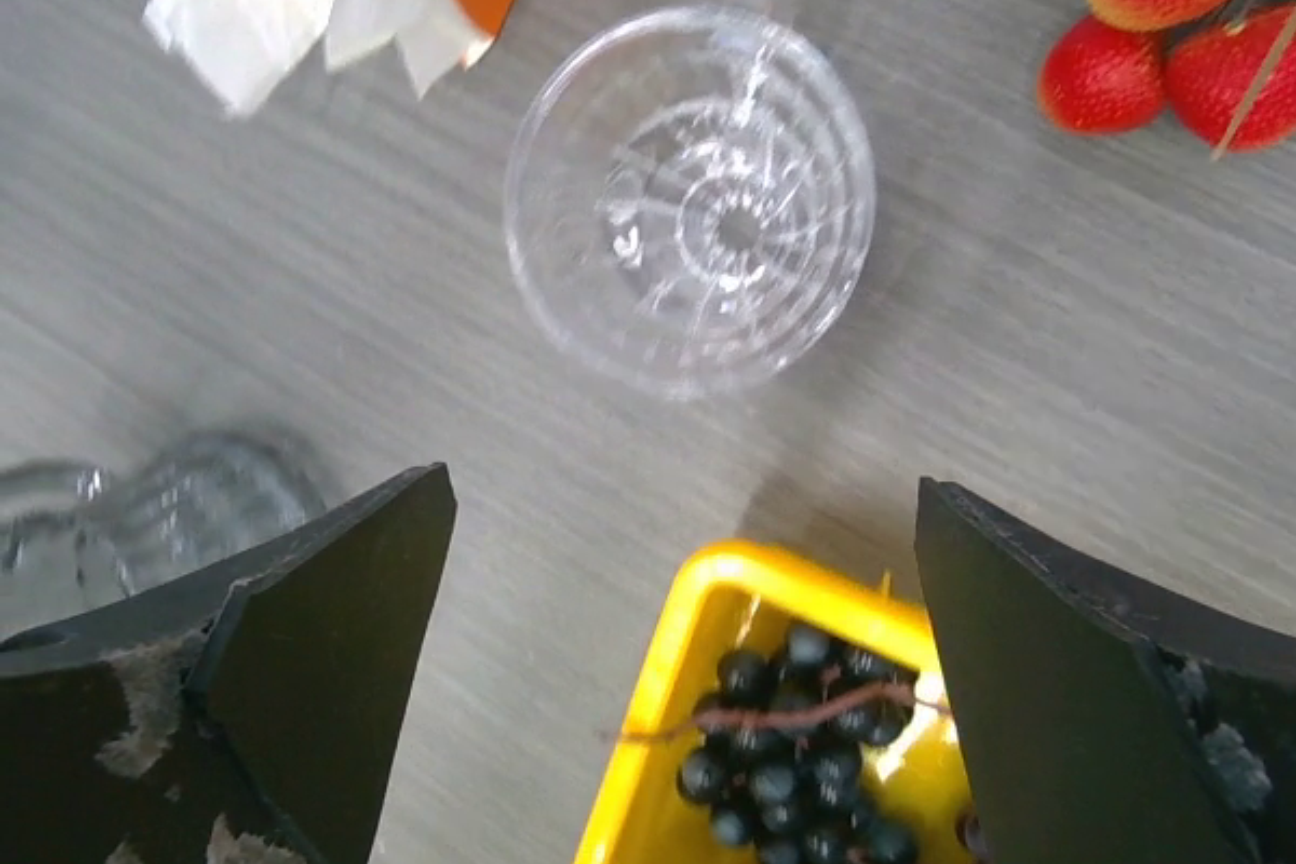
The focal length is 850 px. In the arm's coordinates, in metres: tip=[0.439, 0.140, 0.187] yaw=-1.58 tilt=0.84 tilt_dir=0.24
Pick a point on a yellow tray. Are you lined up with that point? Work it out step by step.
Yellow tray: pixel (651, 858)
Spot straight below the gripper: (808, 415)
Offset right in the image ≈ -0.054 m
Offset up in the image ≈ -0.170 m
Image right, in the arm's axes = (cos(yaw), sin(yaw)) = (cos(-1.58), sin(-1.58)) = (-0.009, -1.000)
Image up, in the arm's axes = (-sin(yaw), cos(yaw)) = (1.000, -0.009)
Move = offset right * image right + offset up * image up = -0.054 * (-0.009, -1.000) + (-0.170) * (1.000, -0.009) = (-0.170, 0.056) m
Goal = tip + move = (0.439, 0.140) + (-0.170, 0.056) = (0.269, 0.196) m
Length of the move = sqrt((-0.170)^2 + 0.056^2) = 0.179 m
Lined up (within 0.02 m)? 0.179 >= 0.02, so no
